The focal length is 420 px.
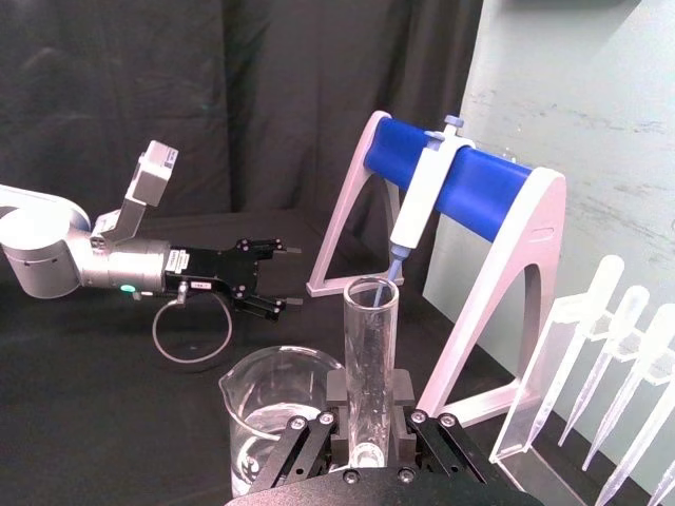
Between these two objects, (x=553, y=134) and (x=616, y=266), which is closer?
(x=616, y=266)

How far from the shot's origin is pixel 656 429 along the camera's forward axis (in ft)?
0.936

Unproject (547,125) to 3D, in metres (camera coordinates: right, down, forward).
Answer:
(0.382, -0.233, 0.747)

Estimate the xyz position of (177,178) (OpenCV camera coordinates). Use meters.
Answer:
(-0.312, -0.148, 0.812)

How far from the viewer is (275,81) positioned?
31.43 inches

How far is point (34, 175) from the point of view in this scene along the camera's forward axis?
2.397ft

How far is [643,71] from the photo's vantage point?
0.593 m

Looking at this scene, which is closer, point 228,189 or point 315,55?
point 315,55

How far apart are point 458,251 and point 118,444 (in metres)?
0.829

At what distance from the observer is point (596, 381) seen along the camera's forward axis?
0.324 m

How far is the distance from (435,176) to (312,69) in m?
0.509

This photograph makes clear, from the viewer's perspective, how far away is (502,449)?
1.318ft

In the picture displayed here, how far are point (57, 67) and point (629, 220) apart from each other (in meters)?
0.945

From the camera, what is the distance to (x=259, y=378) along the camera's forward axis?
33.5cm

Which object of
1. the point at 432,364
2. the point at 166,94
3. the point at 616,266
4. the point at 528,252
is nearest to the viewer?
the point at 616,266

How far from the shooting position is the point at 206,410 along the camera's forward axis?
42.2 cm

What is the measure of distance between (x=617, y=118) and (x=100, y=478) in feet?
2.638

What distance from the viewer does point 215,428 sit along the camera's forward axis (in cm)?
40.4

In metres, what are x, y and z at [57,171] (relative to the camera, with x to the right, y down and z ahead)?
(-0.501, -0.149, 0.739)

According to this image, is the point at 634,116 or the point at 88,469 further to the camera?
the point at 634,116

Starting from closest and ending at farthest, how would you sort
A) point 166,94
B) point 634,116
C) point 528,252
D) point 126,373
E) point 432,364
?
point 528,252 < point 126,373 < point 432,364 < point 634,116 < point 166,94

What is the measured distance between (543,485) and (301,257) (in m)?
0.492

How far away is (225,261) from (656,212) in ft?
2.030
